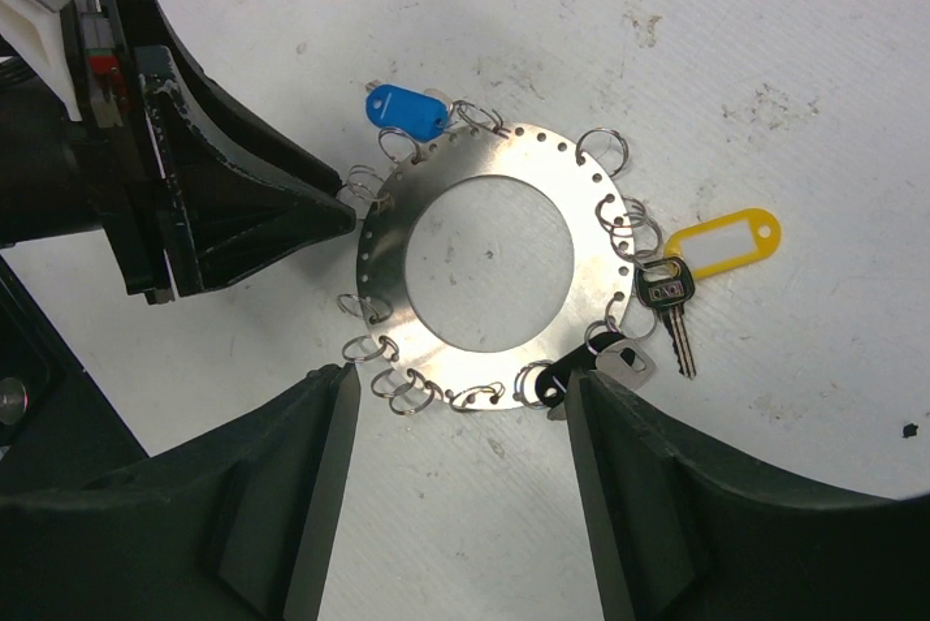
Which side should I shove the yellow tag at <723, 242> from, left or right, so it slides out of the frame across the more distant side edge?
right

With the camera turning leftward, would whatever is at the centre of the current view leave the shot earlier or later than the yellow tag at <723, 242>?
later

